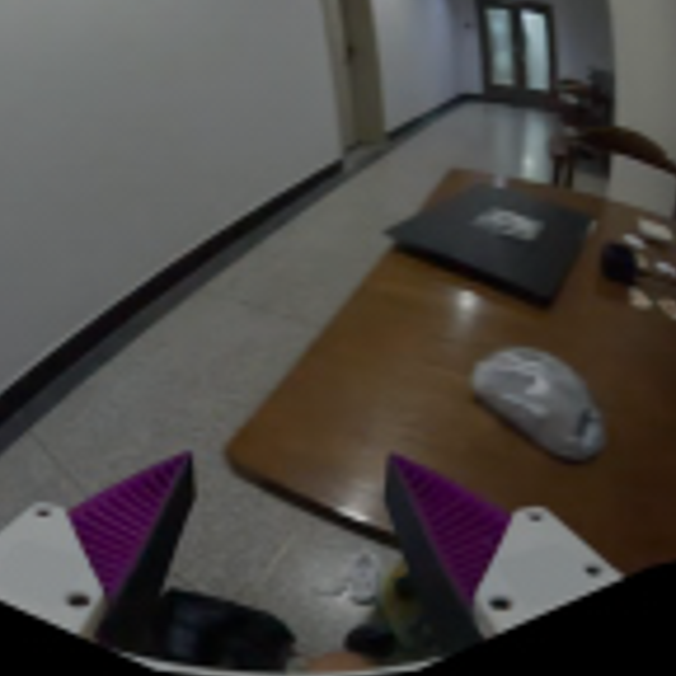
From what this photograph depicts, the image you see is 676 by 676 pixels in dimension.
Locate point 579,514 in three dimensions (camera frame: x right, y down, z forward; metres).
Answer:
(0.177, 0.127, 0.234)

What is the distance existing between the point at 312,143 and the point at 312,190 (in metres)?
0.343

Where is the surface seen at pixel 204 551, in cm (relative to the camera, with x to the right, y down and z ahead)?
(-33.8, 57.9, 95.1)

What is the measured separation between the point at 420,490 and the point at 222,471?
114.8cm

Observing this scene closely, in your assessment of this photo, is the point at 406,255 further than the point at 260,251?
No

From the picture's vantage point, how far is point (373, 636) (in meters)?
0.737

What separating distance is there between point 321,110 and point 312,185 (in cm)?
56.8

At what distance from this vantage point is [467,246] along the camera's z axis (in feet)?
1.616

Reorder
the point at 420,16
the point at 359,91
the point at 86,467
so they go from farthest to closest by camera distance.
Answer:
1. the point at 420,16
2. the point at 359,91
3. the point at 86,467

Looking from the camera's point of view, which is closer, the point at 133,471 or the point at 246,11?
the point at 133,471

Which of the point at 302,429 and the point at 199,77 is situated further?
the point at 199,77

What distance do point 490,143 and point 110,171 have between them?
12.553 ft

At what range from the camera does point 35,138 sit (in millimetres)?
1057

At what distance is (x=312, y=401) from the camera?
335 mm

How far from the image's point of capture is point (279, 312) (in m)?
1.761

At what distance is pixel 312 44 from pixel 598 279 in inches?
105.72

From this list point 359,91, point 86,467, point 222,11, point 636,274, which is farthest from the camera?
point 359,91

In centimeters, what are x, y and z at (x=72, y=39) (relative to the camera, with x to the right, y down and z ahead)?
(-97.2, -113.5, 98.9)

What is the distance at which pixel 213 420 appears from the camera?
4.307 feet

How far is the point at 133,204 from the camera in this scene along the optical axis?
1.583 m

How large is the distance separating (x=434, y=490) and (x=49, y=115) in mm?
1676

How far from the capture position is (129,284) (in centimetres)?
170.4

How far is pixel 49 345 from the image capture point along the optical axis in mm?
1406
